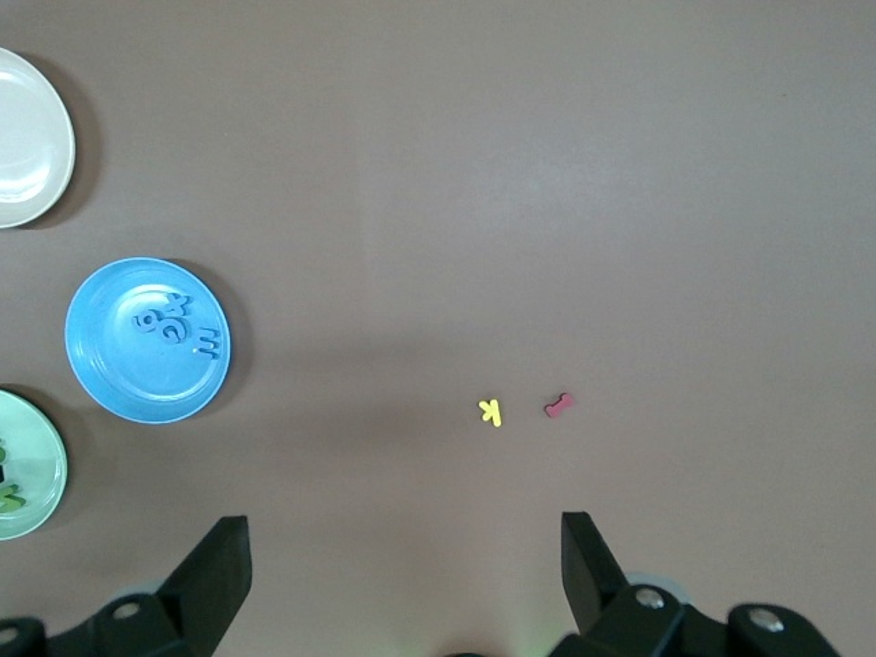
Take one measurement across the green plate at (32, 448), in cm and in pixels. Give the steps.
Actual size ≈ 16.1 cm
Edges: (33, 405), (33, 529)
Apparent size = 529 - 405 = 124 px
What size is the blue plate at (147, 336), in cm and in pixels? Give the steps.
Actual size ≈ 19.7 cm
Edges: (87, 279), (209, 401)
Apparent size = sqrt((209 - 87)^2 + (401 - 279)^2) = 173 px
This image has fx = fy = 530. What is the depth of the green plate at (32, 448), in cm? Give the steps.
Distance = focal length * actual size / apparent size = 530 * 16.1 / 124 = 68.8 cm
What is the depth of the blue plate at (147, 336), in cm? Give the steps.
Distance = focal length * actual size / apparent size = 530 * 19.7 / 173 = 60.4 cm
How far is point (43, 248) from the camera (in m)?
0.631
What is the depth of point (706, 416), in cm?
63.3
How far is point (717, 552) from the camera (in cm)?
65.9
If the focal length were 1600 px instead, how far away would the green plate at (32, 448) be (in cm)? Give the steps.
Distance = focal length * actual size / apparent size = 1600 * 16.1 / 124 = 207.7 cm
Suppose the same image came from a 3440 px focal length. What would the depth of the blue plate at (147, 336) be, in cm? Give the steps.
Distance = focal length * actual size / apparent size = 3440 * 19.7 / 173 = 391.7 cm
